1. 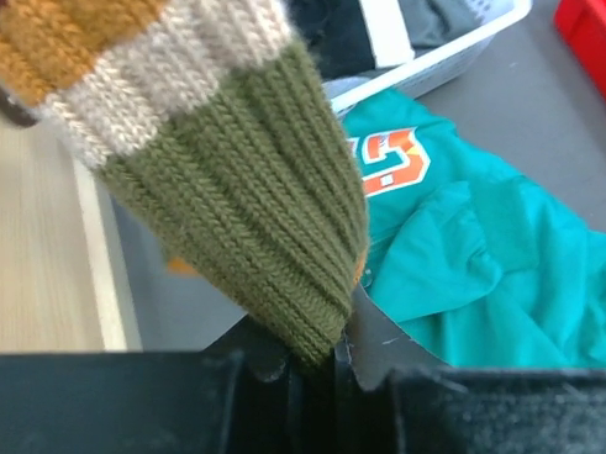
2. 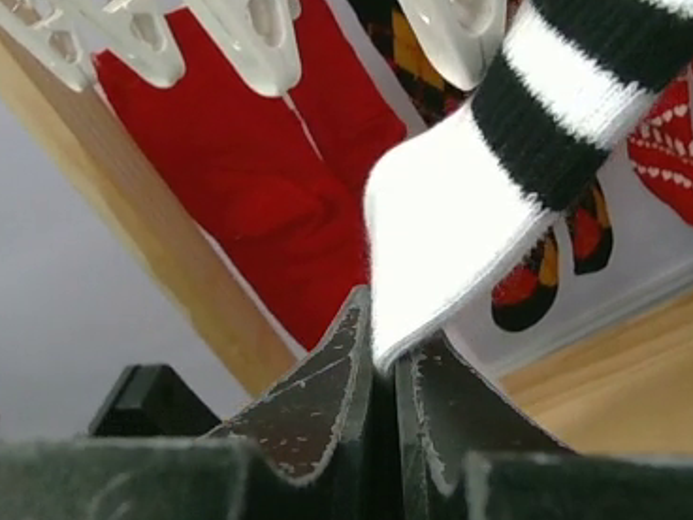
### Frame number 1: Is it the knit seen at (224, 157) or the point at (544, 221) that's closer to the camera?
Pretty sure it's the knit seen at (224, 157).

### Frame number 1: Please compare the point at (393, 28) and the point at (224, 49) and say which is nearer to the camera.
Closer: the point at (224, 49)

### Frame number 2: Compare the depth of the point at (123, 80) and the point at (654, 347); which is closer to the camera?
Should be the point at (123, 80).

